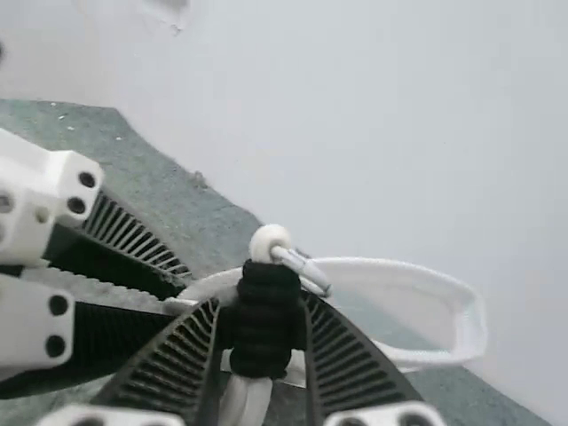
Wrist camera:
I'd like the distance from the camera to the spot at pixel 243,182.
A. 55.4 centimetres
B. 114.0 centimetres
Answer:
A.
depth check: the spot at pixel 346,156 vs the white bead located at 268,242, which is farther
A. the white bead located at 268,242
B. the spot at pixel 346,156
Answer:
B.
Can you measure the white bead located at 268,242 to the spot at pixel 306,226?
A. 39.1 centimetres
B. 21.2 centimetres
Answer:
A.
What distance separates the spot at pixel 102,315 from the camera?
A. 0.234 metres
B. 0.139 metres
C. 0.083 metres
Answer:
B.
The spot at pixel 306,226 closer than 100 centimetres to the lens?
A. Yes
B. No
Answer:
A.
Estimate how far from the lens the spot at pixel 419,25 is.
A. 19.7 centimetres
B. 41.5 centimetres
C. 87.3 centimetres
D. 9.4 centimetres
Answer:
B.
